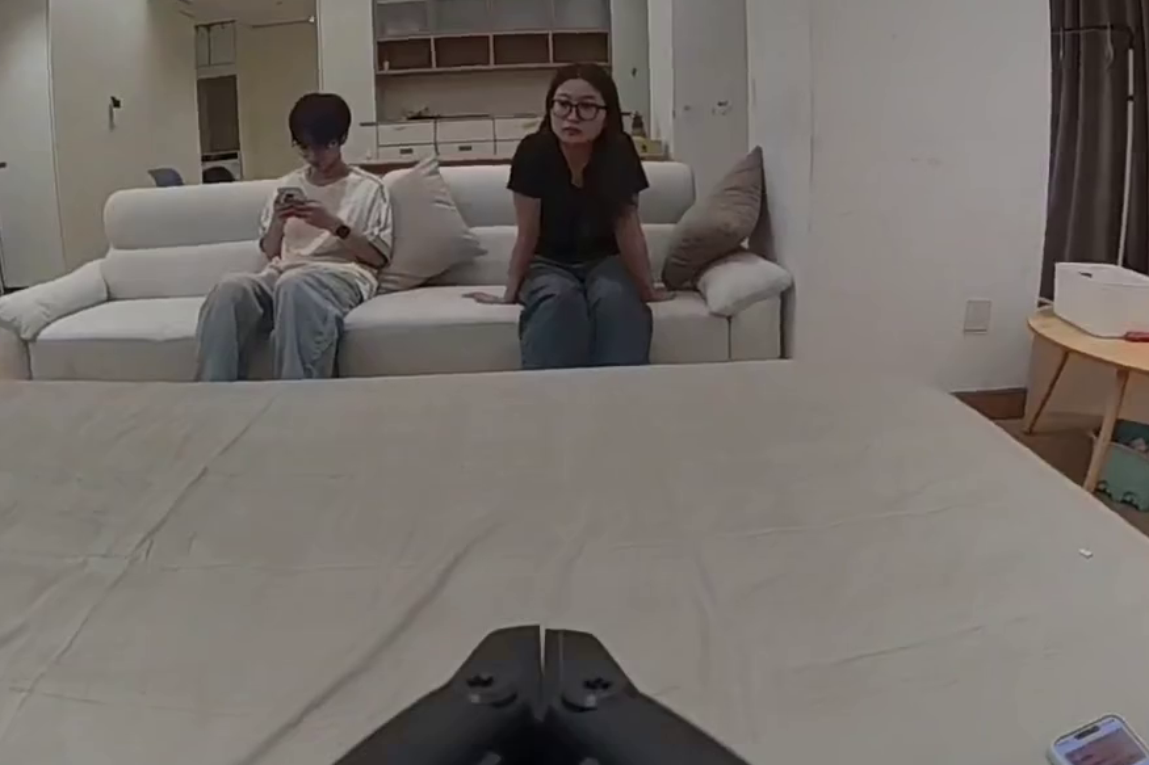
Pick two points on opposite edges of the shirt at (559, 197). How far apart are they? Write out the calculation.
True size ≈ 34.3 cm
Endpoints: (510, 191), (628, 206)
Apparent size = √((628 − 510)² + (206 − 191)²) = 119 px
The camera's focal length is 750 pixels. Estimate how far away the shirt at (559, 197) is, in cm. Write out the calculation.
Distance = focal length × true size / apparent size = 750 × 34.3 / 119 = 216.2 cm
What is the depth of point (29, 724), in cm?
43.2
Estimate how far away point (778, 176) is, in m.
2.150
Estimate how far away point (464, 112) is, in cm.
568.3
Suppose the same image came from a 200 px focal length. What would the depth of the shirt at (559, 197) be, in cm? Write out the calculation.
Distance = focal length × true size / apparent size = 200 × 34.3 / 119 = 57.6 cm
